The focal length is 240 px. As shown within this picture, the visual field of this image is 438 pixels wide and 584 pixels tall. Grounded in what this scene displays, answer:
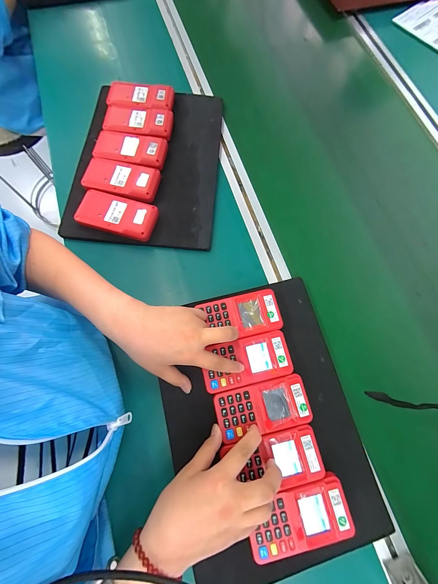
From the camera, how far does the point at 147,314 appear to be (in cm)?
27.4

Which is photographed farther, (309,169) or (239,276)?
(309,169)

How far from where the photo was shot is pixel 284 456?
298mm

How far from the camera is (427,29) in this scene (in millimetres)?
552

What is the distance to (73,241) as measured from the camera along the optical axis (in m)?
0.395

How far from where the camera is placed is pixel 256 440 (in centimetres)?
28.1

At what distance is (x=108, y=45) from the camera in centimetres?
58.7

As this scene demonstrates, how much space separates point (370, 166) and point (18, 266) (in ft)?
1.998

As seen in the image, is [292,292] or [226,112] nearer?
[292,292]

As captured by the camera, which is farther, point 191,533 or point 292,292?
point 292,292

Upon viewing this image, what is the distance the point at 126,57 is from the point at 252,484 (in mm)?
941

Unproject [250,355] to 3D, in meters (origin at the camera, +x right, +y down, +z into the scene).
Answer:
(0.044, 0.088, 0.332)

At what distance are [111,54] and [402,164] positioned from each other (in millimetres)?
737

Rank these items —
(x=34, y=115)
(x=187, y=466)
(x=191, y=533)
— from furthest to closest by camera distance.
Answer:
(x=34, y=115) > (x=187, y=466) > (x=191, y=533)

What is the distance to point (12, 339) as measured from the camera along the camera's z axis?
0.699ft

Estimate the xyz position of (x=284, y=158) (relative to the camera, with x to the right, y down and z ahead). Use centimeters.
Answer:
(12.5, -25.6, 46.3)

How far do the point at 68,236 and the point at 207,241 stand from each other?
0.226 m

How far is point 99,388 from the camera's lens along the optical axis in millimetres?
263

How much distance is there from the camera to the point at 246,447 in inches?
10.70

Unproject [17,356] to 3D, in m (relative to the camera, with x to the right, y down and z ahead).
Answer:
(-0.178, 0.057, 0.212)

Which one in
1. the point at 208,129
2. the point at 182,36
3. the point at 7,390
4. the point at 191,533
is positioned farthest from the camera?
the point at 182,36

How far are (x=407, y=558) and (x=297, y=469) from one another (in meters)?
0.173

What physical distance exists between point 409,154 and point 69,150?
887 millimetres
